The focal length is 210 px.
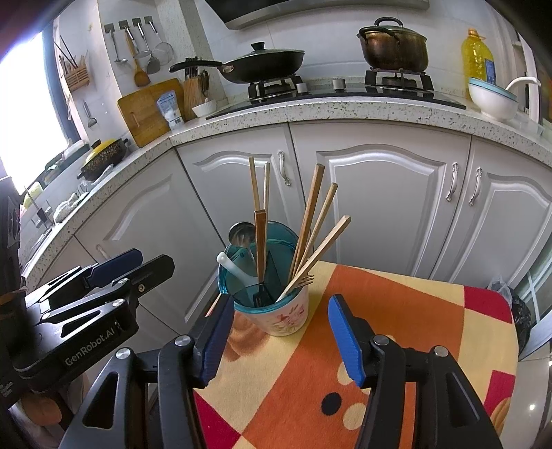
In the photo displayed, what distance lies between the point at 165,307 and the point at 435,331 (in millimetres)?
857

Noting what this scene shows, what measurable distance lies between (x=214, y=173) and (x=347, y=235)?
49.5 cm

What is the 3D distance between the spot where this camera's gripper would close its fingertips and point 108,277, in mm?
147

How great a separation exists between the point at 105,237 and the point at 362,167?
0.75 metres

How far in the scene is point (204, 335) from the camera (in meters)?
0.08

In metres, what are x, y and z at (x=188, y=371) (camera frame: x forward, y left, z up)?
(0.064, 0.034, -0.047)

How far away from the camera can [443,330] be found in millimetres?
244

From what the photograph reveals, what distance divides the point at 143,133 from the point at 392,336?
111.3 cm

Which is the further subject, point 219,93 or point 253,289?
point 219,93

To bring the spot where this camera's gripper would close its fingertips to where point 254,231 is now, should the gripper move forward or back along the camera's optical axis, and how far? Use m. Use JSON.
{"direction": "forward", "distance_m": 0.168}

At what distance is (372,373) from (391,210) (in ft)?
1.81

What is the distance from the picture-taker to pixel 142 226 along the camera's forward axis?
609mm

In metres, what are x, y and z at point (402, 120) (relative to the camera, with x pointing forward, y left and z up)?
(0.321, -0.252, 0.251)

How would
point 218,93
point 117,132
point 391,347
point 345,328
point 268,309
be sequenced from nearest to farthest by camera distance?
point 391,347, point 345,328, point 268,309, point 117,132, point 218,93

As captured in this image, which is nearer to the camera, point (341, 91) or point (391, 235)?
point (341, 91)

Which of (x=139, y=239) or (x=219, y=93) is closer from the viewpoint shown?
(x=139, y=239)

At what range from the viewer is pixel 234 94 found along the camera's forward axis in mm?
949

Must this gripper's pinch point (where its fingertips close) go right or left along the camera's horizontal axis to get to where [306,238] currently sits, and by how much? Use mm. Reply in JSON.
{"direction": "right", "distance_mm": 32}

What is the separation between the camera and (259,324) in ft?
0.91

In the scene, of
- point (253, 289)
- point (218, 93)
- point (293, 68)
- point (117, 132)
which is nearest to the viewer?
point (253, 289)

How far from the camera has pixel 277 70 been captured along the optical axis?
0.53 m

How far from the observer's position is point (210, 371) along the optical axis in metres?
0.07

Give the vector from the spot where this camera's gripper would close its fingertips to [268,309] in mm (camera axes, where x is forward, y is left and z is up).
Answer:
(106, 12, -38)

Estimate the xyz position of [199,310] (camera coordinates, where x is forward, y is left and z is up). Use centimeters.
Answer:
(91.9, 36.8, -30.8)

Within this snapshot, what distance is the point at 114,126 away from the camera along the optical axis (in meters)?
0.72

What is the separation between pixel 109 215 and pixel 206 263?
0.51 metres

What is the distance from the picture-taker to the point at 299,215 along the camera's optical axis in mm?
674
